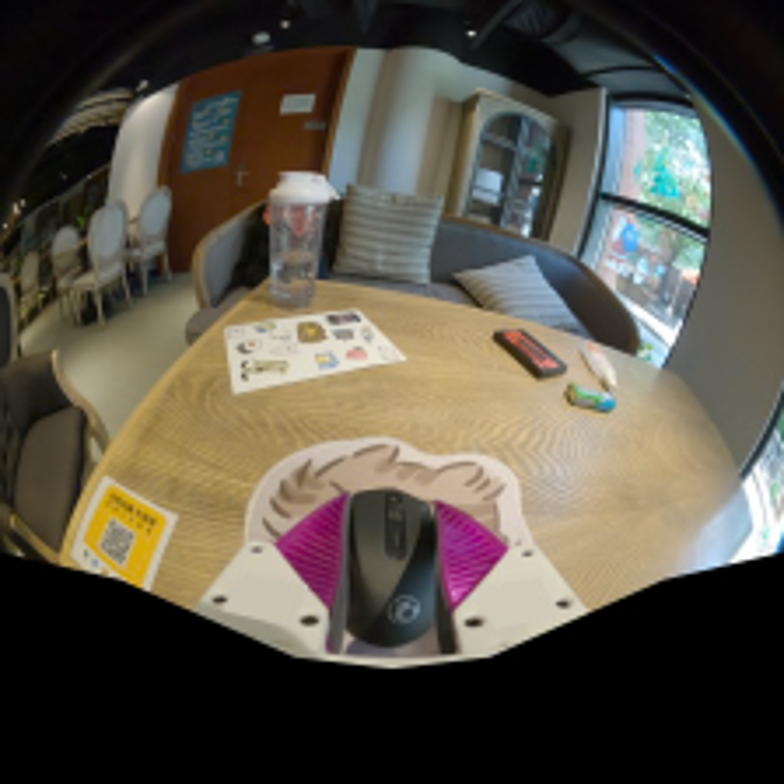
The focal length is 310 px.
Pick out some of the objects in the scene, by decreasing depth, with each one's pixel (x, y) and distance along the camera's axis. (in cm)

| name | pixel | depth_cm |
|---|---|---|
| wooden display cabinet | [509, 162] | 173.8 |
| gray sofa | [460, 243] | 127.9 |
| striped pillow | [519, 288] | 119.7 |
| striped pillow | [386, 236] | 119.7 |
| white marker | [603, 369] | 46.6 |
| white sticker sheet | [302, 348] | 38.6 |
| clear plastic bottle | [299, 201] | 35.5 |

